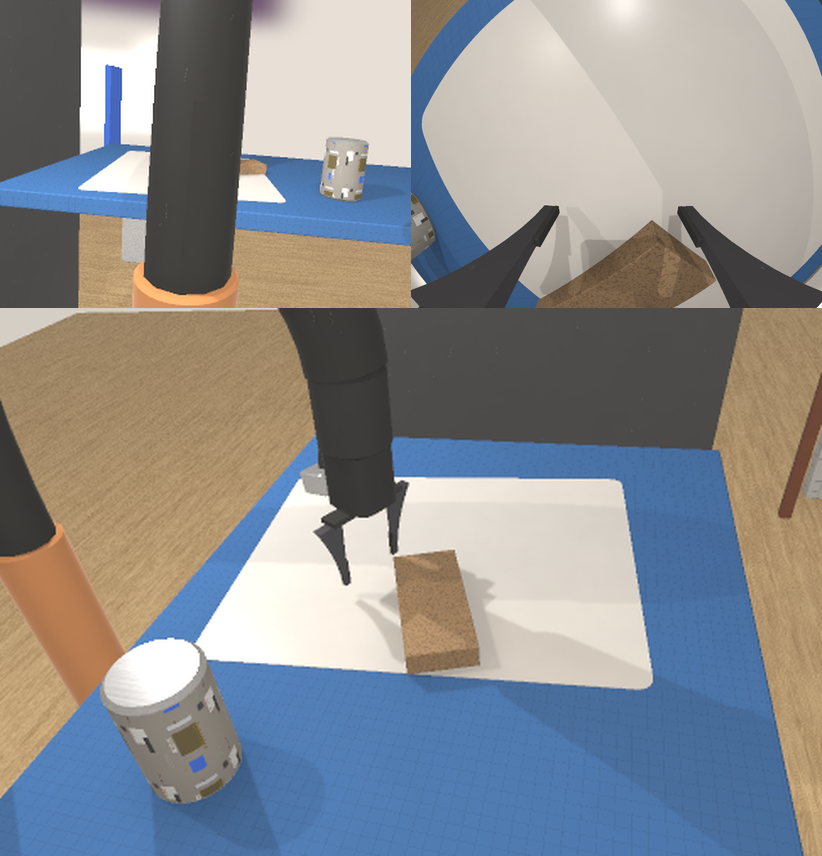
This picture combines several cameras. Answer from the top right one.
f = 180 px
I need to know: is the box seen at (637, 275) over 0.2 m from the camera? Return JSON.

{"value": false}

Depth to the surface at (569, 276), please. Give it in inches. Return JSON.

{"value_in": 4.7}

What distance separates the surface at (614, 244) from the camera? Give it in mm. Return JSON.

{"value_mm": 110}

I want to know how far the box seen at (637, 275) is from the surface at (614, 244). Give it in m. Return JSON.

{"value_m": 0.029}

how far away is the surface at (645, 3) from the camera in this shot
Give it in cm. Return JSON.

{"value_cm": 7.9}

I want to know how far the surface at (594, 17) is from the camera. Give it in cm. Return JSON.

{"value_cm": 8.2}

